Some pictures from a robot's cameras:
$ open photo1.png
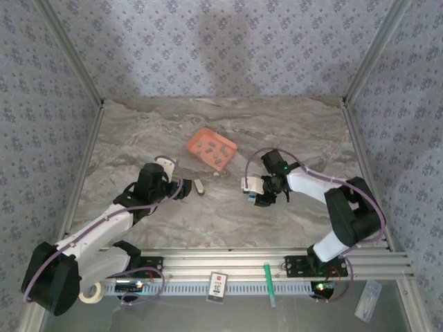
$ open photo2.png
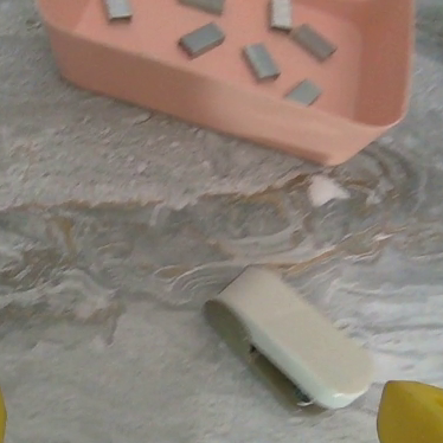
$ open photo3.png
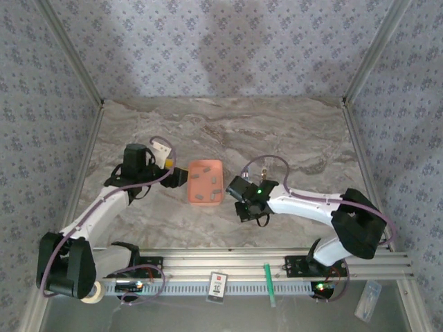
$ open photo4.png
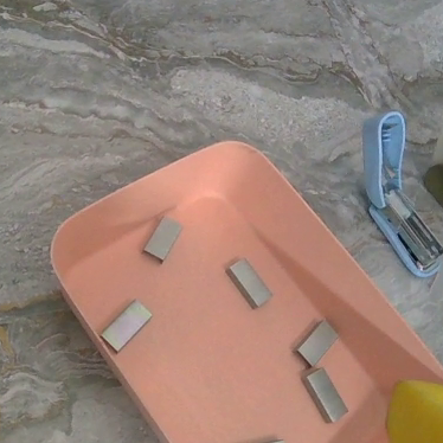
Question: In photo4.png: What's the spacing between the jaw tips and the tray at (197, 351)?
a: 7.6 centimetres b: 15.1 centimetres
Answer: b

